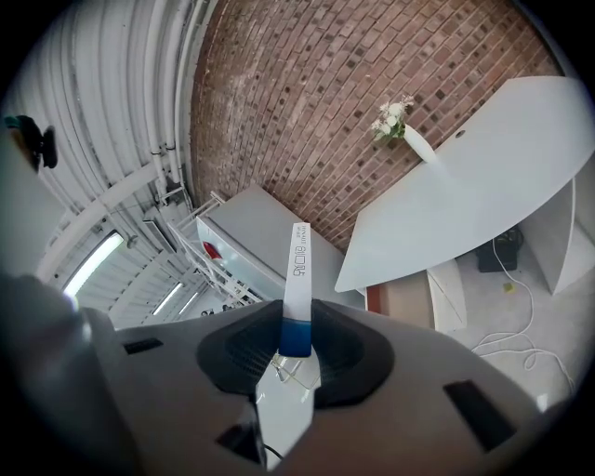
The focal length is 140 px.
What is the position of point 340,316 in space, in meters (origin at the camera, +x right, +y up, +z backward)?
(0.025, -0.048, -0.073)

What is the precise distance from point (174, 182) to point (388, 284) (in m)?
2.413

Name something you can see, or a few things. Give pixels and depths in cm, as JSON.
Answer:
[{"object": "box", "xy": [298, 272], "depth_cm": 12.5}]

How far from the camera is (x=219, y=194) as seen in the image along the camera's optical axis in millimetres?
1595

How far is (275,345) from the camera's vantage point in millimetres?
92

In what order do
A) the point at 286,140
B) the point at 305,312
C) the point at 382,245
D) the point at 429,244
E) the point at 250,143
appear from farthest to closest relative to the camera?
the point at 250,143
the point at 286,140
the point at 382,245
the point at 429,244
the point at 305,312

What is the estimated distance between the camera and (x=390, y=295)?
21.37 inches

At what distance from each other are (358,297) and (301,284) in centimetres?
111.3

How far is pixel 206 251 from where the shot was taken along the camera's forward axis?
0.929 metres

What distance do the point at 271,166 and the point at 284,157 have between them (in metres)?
0.156

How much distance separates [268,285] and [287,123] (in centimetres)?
104.6

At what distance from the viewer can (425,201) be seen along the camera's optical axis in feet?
1.332

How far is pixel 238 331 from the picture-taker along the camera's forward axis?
0.194 feet

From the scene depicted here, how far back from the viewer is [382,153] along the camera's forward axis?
25.02 inches

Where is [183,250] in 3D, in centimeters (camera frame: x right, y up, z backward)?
(-312.7, -45.3, -325.1)

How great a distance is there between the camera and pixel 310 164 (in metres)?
0.872

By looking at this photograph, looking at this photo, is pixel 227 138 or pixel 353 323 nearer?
pixel 353 323

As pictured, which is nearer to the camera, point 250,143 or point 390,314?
point 390,314
